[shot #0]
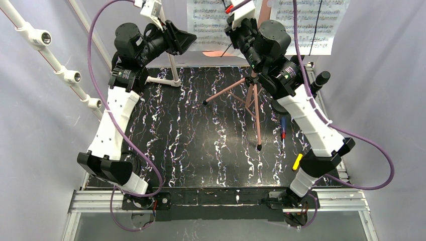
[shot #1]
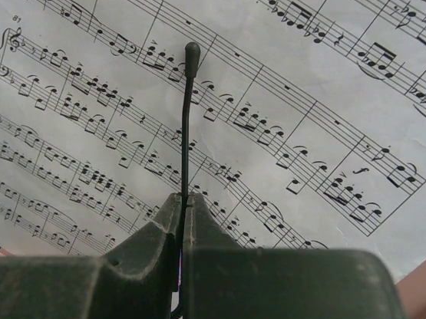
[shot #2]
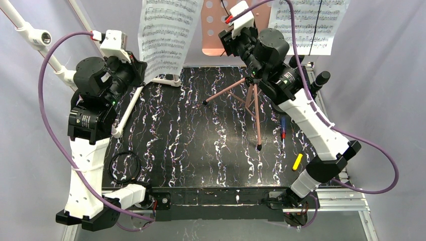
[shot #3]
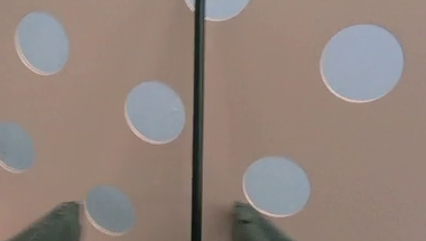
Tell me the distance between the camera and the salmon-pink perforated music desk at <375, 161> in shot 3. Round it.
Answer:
About 5 inches.
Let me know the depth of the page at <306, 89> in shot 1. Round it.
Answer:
Somewhere near 5 inches.
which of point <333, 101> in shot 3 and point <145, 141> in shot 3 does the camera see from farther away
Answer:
My answer is point <145, 141> in shot 3.
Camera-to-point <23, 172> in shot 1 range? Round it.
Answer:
About 7 inches.
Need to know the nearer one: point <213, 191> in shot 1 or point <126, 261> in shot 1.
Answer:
Point <126, 261> in shot 1 is in front.
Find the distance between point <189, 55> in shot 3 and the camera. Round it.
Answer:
Around 6 inches.
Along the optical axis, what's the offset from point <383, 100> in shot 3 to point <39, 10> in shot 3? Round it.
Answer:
It's 1 inch deeper.
